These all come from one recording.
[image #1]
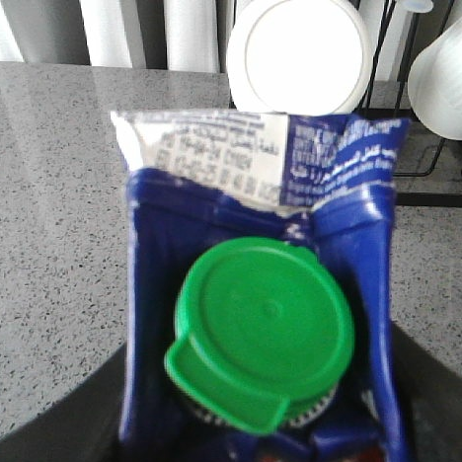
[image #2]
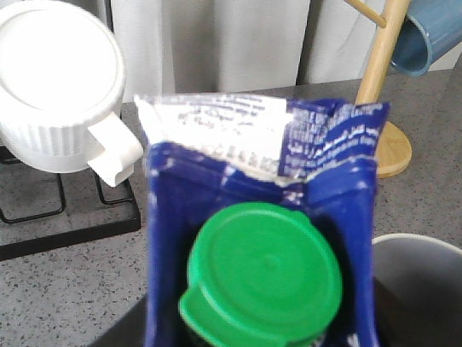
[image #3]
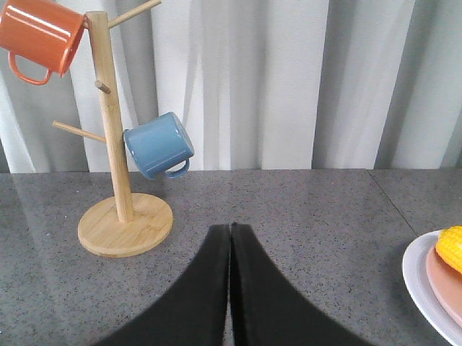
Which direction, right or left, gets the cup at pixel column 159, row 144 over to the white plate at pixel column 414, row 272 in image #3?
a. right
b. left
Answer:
a
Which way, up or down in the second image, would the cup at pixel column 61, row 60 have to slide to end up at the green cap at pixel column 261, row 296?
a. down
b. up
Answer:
a
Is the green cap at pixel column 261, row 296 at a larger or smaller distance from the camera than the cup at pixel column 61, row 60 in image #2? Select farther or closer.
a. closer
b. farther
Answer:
a
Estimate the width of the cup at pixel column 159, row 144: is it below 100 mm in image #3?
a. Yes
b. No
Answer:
a
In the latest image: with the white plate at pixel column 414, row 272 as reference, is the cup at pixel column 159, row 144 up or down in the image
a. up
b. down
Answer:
a
